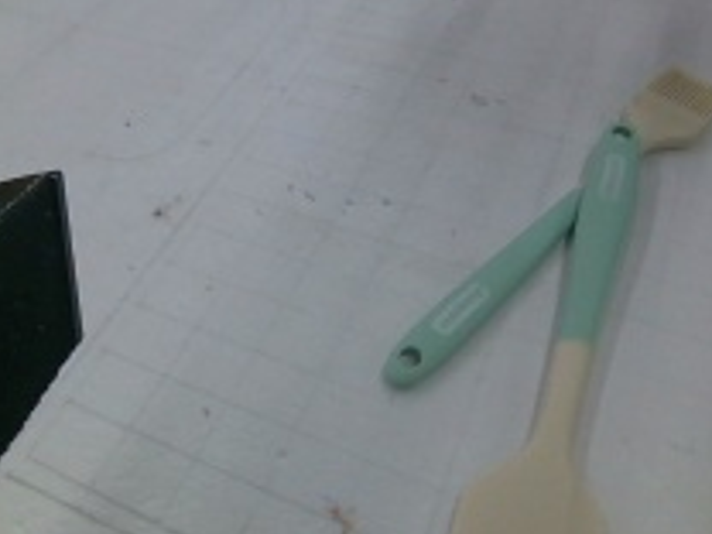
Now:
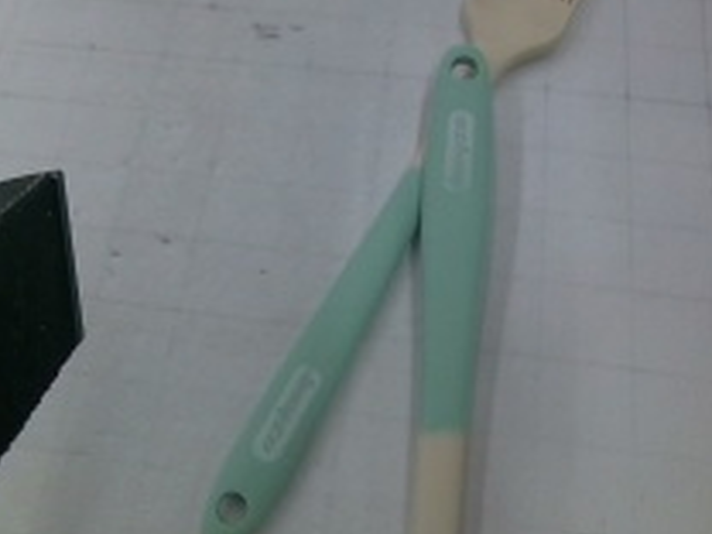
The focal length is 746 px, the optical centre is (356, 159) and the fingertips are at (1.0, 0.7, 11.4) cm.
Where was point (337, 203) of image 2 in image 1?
[514, 204]
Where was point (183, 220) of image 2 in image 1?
[401, 193]
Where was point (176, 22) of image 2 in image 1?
[415, 84]
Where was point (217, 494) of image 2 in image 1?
[399, 349]
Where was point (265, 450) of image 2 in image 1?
[441, 326]
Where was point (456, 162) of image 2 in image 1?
[609, 184]
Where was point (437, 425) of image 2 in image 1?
[573, 335]
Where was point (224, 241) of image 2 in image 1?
[428, 210]
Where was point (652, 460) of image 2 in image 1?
out of view
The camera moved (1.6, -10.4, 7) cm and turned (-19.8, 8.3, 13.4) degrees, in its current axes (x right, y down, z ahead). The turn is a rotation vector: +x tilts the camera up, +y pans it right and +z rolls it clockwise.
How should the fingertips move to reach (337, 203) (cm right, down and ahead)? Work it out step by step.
In image 1: (514, 204)
Lens distortion: small
Corrected for the turn = (514, 204) rotated by (19.8, -8.3, -13.4) degrees = (384, -83)
Parallax in y = -83 - 203 = -286 px
Pixels from centre = -83 - 159 = -242 px
Depth = (focal length * move down - pixels from centre * move ahead) / parallax = (746 * (-10.4) - (-242) * 7) / (-286) = (-7758.4 - (-1694)) / (-286) = -6064.4 / (-286) = 21.2 cm
Right of the camera = (x - centre x) * depth / focal length = (337 - 356) * 21.2 / 746 = -0.5 cm
Down from the camera = (y - centre y) * depth / focal length = (203 - 159) * 21.2 / 746 = 1.3 cm
From the fingertips = (right, down, depth) - fingertips = (-0.5, 1.3, 21.2) - (1.0, 0.7, 11.4) = (-1.5, 0.6, 9.8) cm
Between the fingers? no
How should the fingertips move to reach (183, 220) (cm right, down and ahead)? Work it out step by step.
In image 1: (401, 193)
Lens distortion: small
Corrected for the turn = (401, 193) rotated by (19.8, -8.3, -13.4) degrees = (268, -69)
Parallax in y = -69 - 220 = -289 px
Pixels from centre = -69 - 159 = -228 px
Depth = (focal length * move down - pixels from centre * move ahead) / parallax = (746 * (-10.4) - (-228) * 7) / (-289) = (-7758.4 - (-1596)) / (-289) = -6162.4 / (-289) = 21.3 cm
Right of the camera = (x - centre x) * depth / focal length = (183 - 356) * 21.3 / 746 = -4.9 cm
Down from the camera = (y - centre y) * depth / focal length = (220 - 159) * 21.3 / 746 = 1.7 cm
From the fingertips = (right, down, depth) - fingertips = (-4.9, 1.7, 21.3) - (1.0, 0.7, 11.4) = (-5.9, 1.0, 9.9) cm
Between the fingers? no
